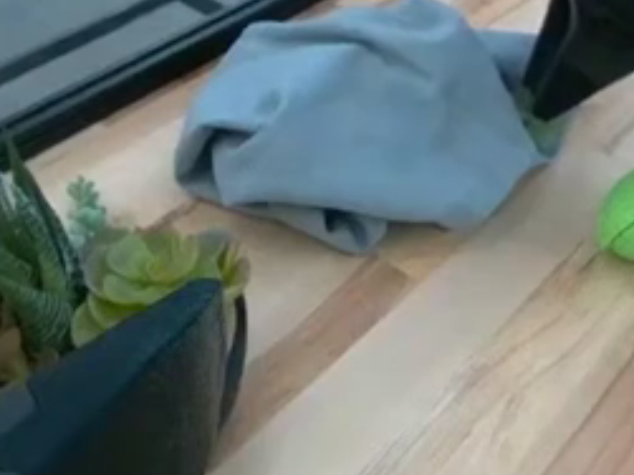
Destination is the potted plant. Moving the grey cloth at x=352, y=135 there: closer to the camera or farther from the camera?

closer

In the frame, is the potted plant to the right or to the left of the grey cloth at x=352, y=135?

left

To get to the potted plant, does the grey cloth at x=352, y=135 need to travel up or down in the frame?

down

Does the grey cloth at x=352, y=135 come in wider than 140 mm?

yes

